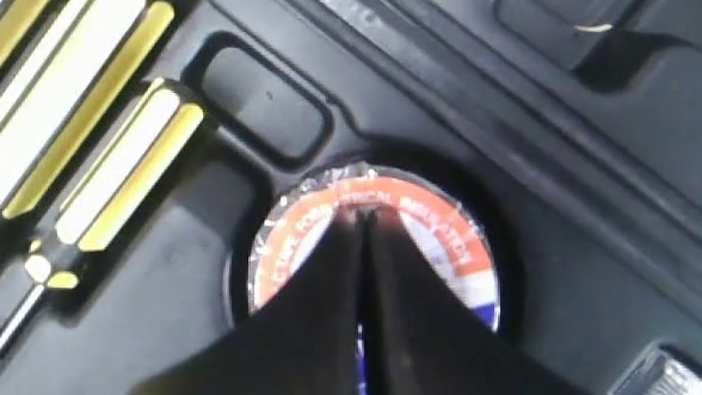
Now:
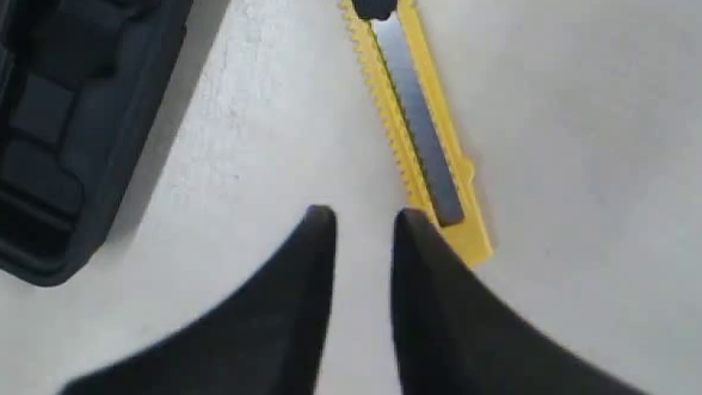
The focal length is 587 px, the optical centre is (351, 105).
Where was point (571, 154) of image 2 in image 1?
out of view
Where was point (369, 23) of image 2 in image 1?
out of view
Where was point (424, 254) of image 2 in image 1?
on the gripper
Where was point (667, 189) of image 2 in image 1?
out of view
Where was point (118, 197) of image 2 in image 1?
out of view
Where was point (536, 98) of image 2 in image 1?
out of view
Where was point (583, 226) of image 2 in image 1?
out of view
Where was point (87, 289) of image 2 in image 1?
out of view
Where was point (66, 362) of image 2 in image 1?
out of view
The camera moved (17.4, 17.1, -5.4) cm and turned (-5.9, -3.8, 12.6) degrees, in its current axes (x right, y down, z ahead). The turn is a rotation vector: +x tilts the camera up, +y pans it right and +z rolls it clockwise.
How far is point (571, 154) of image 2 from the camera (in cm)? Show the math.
Match in image 1: out of view, so can't triangulate
Depth ≈ 20.4 cm
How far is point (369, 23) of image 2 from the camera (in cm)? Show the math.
Match in image 1: out of view, so can't triangulate
Depth ≈ 19.5 cm
